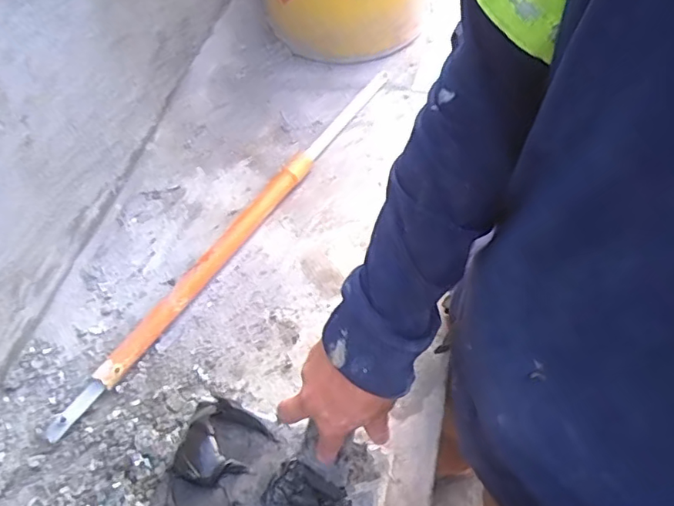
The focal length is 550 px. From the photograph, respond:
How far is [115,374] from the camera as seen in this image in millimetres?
578

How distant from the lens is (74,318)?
0.63m

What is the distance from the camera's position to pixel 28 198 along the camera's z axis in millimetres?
569

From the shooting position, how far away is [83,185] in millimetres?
651

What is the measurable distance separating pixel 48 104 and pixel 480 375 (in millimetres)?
510

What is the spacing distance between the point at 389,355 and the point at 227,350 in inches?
10.82

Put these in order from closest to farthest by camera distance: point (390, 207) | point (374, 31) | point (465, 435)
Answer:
point (390, 207)
point (465, 435)
point (374, 31)

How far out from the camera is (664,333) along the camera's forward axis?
0.732 ft

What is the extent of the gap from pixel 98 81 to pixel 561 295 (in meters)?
0.58

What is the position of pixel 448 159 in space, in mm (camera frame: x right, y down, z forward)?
(75, -62, 365)

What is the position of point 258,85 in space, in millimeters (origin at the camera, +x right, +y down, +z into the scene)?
(-122, -260, 847)

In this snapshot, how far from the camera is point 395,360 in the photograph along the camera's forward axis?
0.39m

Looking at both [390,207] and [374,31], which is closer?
[390,207]

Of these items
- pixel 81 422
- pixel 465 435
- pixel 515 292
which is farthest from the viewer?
pixel 81 422

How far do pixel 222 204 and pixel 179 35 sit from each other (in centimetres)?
27.7

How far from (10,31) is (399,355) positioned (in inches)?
18.38

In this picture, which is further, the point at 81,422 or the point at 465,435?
the point at 81,422

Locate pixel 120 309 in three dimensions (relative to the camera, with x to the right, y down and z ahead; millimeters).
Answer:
(-254, 66, 641)

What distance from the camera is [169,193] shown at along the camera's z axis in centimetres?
72.9

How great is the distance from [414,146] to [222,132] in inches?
18.56

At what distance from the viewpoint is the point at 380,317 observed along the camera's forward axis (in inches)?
14.91

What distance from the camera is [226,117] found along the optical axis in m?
0.81

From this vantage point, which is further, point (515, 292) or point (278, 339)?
point (278, 339)
